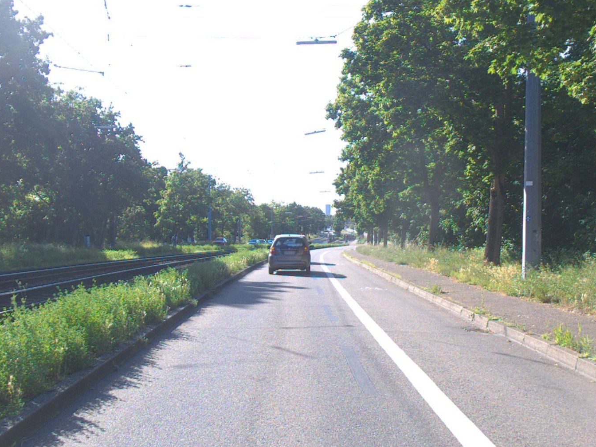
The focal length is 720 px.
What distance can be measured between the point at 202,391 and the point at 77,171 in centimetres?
5044

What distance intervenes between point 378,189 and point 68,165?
2370 cm

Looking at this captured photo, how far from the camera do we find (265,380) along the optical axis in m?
7.42

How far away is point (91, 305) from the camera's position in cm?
820

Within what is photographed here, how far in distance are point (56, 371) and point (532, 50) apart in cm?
971

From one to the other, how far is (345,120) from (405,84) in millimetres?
13186

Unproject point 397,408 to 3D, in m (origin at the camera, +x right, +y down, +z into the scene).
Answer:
(0.88, 1.56, 6.29)

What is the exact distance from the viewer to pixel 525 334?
35.5 feet

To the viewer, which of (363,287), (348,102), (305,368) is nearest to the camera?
(305,368)

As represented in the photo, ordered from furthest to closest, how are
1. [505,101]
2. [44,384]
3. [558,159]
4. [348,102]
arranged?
[348,102] → [558,159] → [505,101] → [44,384]

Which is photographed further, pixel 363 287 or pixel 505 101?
pixel 505 101

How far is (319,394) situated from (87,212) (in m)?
51.7

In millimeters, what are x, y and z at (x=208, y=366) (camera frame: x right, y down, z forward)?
(-1026, 1564, 8195)

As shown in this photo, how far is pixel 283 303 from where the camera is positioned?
15.6 meters

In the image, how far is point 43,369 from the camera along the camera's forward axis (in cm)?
615

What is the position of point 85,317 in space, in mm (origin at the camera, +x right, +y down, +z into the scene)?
(-2419, 1018, 8206)

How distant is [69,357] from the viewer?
7192mm

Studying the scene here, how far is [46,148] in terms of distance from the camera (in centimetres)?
3879

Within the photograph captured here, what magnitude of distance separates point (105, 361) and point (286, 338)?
3.32 metres

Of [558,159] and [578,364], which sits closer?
[578,364]

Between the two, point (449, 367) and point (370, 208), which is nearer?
point (449, 367)

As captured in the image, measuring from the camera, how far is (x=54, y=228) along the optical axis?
218 ft

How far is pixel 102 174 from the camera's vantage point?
181ft
